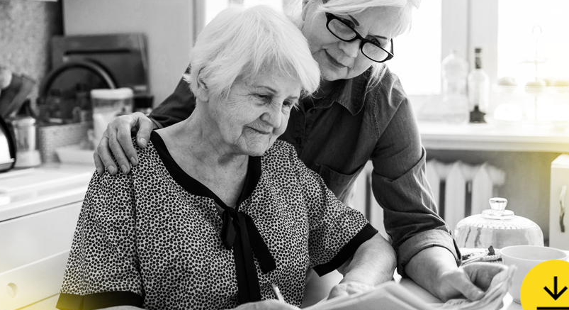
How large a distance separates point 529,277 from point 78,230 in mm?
794

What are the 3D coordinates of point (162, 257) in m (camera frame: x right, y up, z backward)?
(-0.21, -0.18, -1.09)

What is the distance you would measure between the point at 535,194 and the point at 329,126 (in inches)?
66.8

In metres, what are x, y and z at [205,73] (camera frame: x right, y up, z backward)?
(-0.14, 0.15, -1.14)

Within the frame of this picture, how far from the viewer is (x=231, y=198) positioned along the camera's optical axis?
1.22 m

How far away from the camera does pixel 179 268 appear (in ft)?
3.58

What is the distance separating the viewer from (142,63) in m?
2.77

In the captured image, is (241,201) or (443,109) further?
(443,109)

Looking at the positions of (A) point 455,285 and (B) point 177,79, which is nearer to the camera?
(A) point 455,285

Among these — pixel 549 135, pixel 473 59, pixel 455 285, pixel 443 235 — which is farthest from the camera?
pixel 473 59

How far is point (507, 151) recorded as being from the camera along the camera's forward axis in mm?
2874

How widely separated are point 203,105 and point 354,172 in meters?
0.49

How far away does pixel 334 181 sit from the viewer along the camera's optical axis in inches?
60.6

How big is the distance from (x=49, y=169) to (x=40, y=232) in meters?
0.57

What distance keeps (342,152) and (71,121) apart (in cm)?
169

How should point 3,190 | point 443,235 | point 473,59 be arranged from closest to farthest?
point 443,235
point 3,190
point 473,59

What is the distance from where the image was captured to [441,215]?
295 centimetres

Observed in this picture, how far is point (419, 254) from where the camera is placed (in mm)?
1271

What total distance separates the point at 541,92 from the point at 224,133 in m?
1.96

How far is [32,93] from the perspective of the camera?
113 inches

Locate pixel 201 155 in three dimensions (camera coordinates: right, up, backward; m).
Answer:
(-0.16, 0.00, -1.20)

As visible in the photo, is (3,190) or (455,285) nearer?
(455,285)

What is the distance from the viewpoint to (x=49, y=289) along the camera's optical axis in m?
1.17
